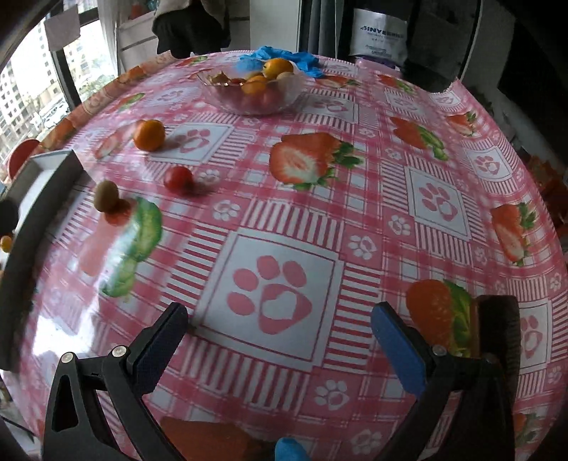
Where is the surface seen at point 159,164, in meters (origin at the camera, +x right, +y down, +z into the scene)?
(-0.112, -0.075, 0.175)

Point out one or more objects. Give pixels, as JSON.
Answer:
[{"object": "box wall", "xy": [43, 198]}]

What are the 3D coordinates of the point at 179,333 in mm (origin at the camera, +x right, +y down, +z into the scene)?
(-50, 46, 96)

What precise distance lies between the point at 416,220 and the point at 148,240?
204 millimetres

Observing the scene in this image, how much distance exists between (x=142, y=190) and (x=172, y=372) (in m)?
0.146

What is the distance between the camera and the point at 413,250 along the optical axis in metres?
0.136

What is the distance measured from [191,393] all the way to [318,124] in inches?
9.93

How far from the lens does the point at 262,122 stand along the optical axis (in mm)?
207

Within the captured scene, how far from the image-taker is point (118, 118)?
9.58 inches

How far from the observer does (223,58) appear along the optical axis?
14.86 inches

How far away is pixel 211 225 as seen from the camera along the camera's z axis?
0.465 ft

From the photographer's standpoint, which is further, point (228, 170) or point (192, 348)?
point (228, 170)

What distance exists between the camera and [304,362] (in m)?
0.102

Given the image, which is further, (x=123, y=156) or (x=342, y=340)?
(x=123, y=156)

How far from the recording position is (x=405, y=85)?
332 mm

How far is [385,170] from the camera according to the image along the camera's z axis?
175 millimetres

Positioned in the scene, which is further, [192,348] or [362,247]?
[362,247]

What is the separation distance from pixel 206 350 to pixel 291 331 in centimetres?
4.8
